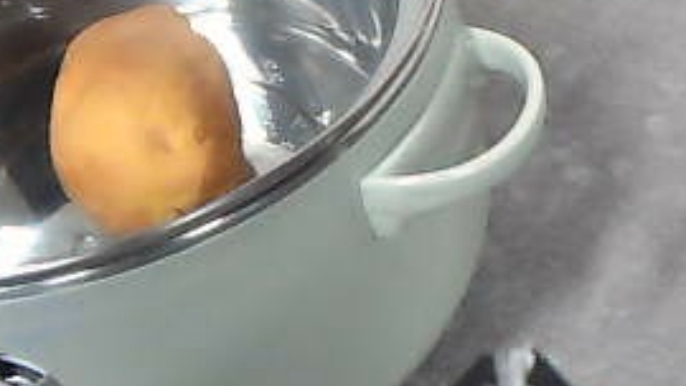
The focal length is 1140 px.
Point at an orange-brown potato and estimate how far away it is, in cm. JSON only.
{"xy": [148, 118], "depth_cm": 36.9}
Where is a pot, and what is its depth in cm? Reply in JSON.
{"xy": [189, 321], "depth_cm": 30.3}
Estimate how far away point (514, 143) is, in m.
0.320
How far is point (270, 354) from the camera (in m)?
0.326
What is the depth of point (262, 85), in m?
0.451
